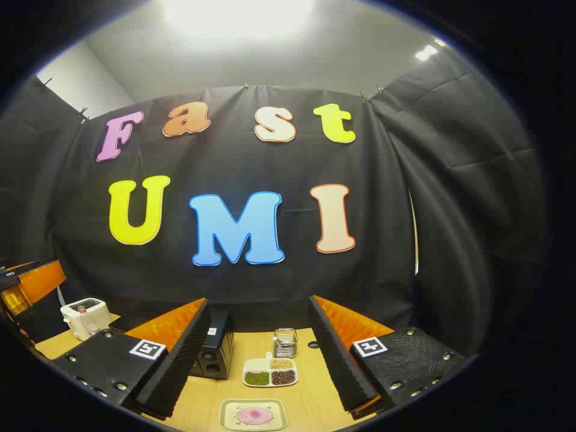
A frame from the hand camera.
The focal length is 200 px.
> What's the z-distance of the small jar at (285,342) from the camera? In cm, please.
47.7
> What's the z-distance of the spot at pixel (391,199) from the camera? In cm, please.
66.9
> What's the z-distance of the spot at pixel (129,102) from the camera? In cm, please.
132.8
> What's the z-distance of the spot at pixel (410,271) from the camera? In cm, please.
64.0
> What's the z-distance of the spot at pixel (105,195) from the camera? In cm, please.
51.3
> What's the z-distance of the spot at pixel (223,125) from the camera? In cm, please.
63.9
